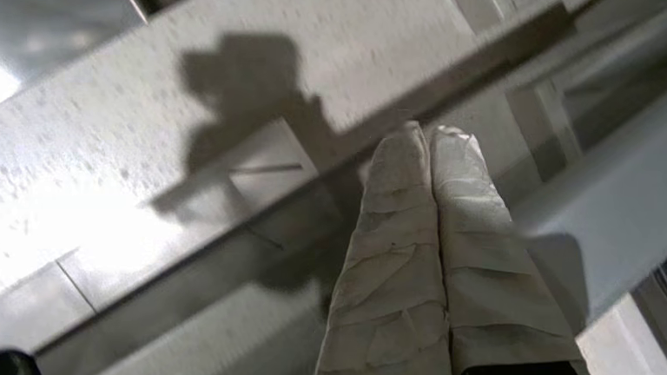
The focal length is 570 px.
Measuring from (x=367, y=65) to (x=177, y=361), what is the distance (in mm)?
251

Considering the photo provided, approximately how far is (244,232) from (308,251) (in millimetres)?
49

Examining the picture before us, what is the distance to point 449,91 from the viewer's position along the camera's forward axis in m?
0.437

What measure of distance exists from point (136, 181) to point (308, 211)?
0.388 ft

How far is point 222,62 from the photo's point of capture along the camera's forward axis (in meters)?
0.396

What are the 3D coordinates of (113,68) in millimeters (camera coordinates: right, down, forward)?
(-143, -78, 378)

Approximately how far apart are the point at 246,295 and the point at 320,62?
17.6cm

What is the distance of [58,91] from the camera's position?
1.211 feet

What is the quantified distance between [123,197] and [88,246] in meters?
0.038

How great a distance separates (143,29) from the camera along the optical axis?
38.2 centimetres

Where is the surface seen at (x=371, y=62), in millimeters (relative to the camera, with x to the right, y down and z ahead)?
(28, -93, 420)

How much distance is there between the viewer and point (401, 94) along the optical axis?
0.426 metres

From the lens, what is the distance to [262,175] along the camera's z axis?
406 mm

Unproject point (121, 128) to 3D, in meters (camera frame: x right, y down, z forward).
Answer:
(-0.139, -0.039, 0.380)

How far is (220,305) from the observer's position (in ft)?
1.330

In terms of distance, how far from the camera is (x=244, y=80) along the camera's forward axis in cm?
40.0

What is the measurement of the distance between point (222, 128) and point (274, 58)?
0.204 ft

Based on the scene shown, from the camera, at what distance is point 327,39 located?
1.355 ft
